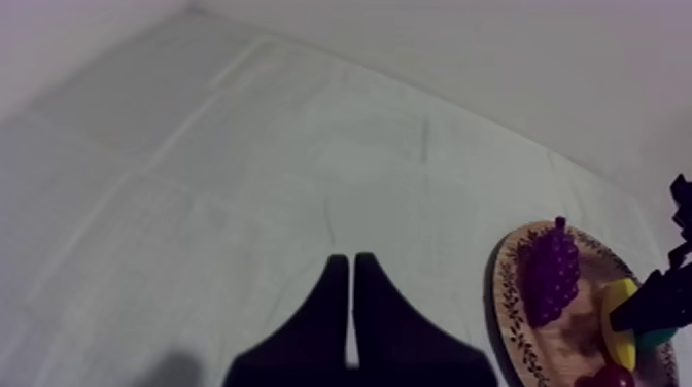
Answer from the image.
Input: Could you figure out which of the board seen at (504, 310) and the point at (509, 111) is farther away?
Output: the point at (509, 111)
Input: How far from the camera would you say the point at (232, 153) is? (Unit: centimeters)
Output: 42.7 centimeters
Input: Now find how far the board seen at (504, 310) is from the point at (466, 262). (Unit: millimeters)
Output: 72 millimeters
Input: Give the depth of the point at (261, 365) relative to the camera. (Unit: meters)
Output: 0.060 meters
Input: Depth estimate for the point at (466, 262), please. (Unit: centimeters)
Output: 39.8 centimeters
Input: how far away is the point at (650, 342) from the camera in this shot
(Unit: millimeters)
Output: 310 millimeters
